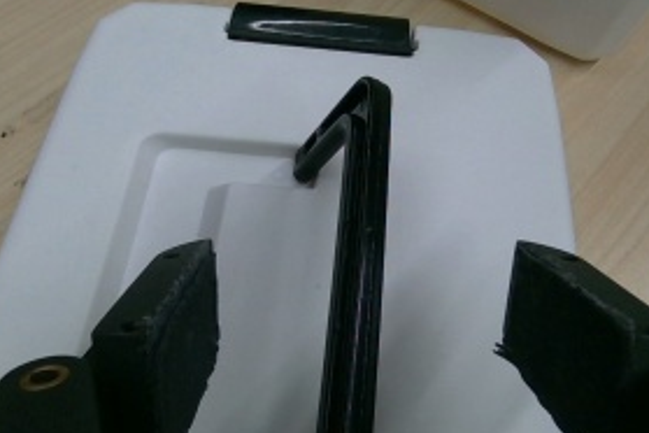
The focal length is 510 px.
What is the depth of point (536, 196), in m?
0.165
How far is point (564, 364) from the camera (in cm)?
8.1
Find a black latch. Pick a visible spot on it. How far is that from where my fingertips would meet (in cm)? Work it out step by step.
Where the fingertips would meet: pixel (364, 271), depth ~ 11.2 cm
Black latch: pixel (322, 24), depth ~ 18.7 cm
Forward = object depth - fingertip depth = 18.7 - 11.2 = 7.5 cm
Right of the fingertips ~ -0.9 cm
Down from the fingertips ~ -8.7 cm
Straight-line distance = sqrt(forward**2 + right**2 + down**2) = sqrt(7.5**2 + (-0.9)**2 + (-8.7)**2) = 11.5 cm
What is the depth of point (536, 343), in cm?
8.9
